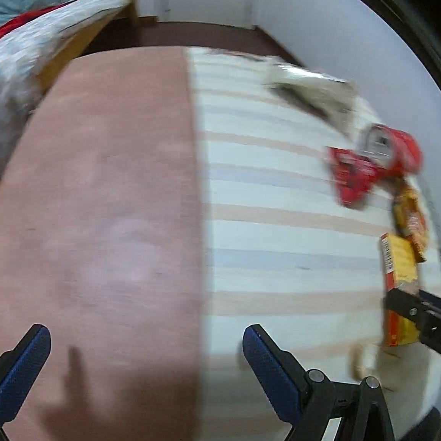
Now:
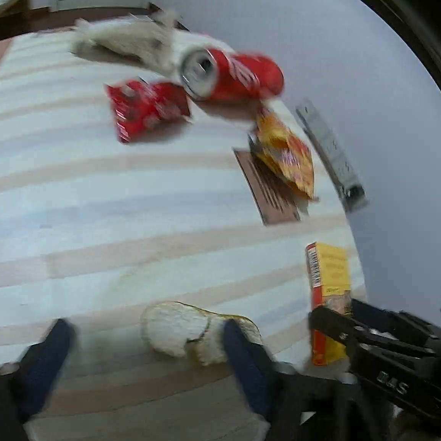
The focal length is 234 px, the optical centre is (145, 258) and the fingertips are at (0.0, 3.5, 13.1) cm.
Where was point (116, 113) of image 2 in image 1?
[337, 176]
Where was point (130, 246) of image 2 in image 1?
[353, 295]
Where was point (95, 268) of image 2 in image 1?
[334, 309]
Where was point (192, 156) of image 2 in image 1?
[377, 226]
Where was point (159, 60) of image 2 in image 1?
[344, 122]
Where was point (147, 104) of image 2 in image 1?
[365, 178]
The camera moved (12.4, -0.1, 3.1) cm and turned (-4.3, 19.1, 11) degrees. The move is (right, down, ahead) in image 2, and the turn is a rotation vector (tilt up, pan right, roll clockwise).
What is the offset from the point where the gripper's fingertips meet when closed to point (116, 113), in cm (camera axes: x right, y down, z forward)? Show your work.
In image 1: (337, 176)
Lens distortion: too large to triangulate
Depth ≈ 15.4 cm
Right of the camera ≈ -2.2 cm
Down from the camera ≈ -11.1 cm
From the fingertips = (right, down, depth) - fingertips = (-2.2, -11.1, 15.4) - (0.0, 3.5, 13.1) = (-2.2, -14.6, 2.3) cm
If I closed now, would that point be between the fingertips? no
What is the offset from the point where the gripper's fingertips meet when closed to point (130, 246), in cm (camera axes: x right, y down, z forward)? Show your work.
In image 1: (353, 295)
Lens distortion: too large to triangulate
Depth ≈ 14.5 cm
Right of the camera = (x - centre x) × depth / focal length = (130 - 145) × 14.5 / 234 = -0.9 cm
Down from the camera = (y - centre y) × depth / focal length = (246 - 258) × 14.5 / 234 = -0.7 cm
From the fingertips = (right, down, depth) - fingertips = (-0.9, -0.7, 14.5) - (0.0, 3.5, 13.1) = (-0.9, -4.2, 1.4) cm
If I closed now, would that point be between the fingertips? no
